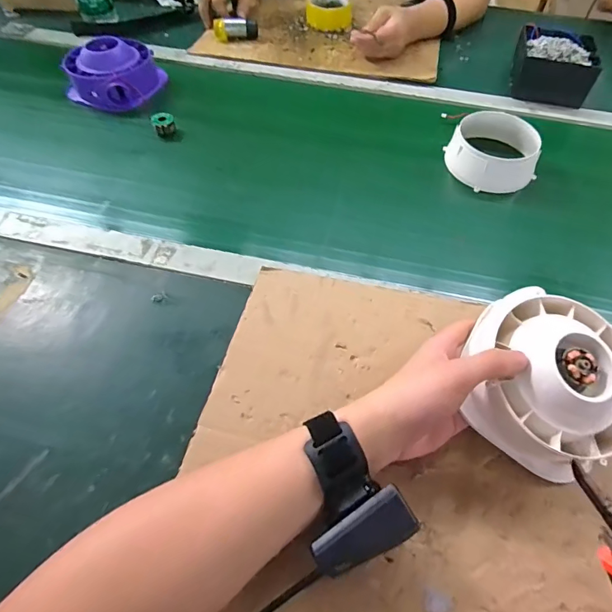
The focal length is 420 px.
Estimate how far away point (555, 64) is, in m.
0.701
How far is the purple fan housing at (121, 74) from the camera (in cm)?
70.4
